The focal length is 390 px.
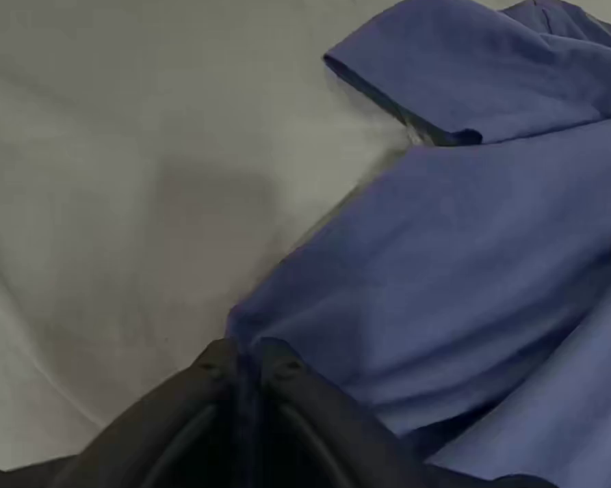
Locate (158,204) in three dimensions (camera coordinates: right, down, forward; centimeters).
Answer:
(-5.3, -1.4, 13.2)

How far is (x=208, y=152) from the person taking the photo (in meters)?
0.14

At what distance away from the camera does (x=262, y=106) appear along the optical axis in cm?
15.5

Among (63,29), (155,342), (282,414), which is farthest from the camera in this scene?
(63,29)

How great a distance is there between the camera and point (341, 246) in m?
0.13

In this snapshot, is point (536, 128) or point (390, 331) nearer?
point (390, 331)

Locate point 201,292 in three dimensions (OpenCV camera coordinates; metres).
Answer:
(-0.034, 0.017, 0.124)

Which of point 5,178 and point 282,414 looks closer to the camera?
point 282,414

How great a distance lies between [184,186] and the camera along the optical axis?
136 millimetres

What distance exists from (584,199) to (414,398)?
0.12 m

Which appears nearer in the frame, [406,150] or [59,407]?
[59,407]

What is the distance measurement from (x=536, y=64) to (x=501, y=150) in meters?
0.08

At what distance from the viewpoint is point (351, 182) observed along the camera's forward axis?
149 millimetres

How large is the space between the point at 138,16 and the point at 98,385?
0.18m

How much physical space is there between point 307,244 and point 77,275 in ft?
0.26

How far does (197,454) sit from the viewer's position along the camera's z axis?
0.239 feet

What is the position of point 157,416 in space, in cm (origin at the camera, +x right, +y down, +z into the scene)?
(-3.0, 3.7, 7.4)

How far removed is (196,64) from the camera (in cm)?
15.8

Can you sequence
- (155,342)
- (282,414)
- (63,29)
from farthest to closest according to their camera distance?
(63,29) → (155,342) → (282,414)

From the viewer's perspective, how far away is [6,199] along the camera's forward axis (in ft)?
0.39

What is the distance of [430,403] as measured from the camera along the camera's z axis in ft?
0.40

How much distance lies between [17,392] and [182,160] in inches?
4.08

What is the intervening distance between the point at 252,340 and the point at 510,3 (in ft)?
0.99
